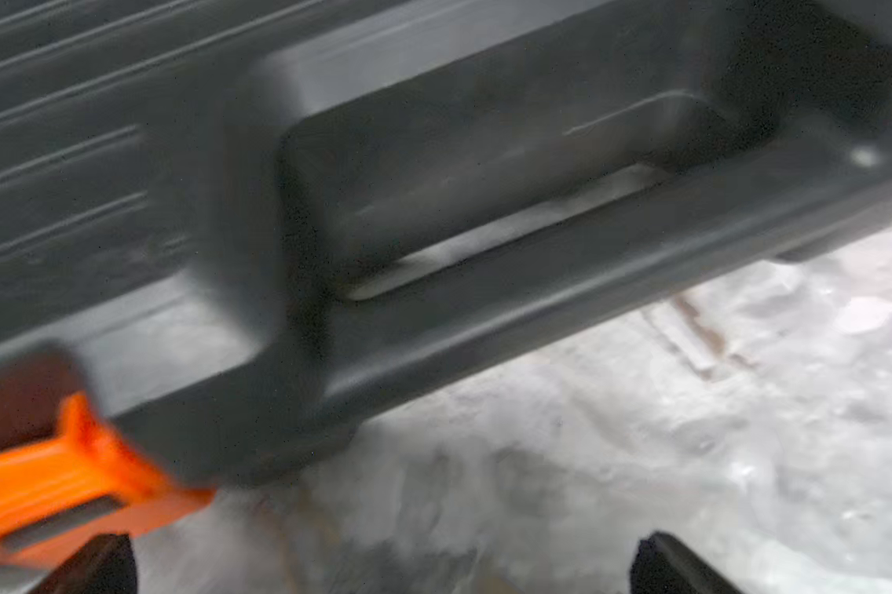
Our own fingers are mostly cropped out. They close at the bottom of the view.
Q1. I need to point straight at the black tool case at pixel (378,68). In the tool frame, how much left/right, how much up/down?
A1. Shift 0.1 inches to the left and 2.9 inches up.

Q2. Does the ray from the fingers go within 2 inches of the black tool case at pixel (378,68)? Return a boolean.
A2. False

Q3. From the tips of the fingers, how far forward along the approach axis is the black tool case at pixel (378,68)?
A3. It's 2.0 inches.

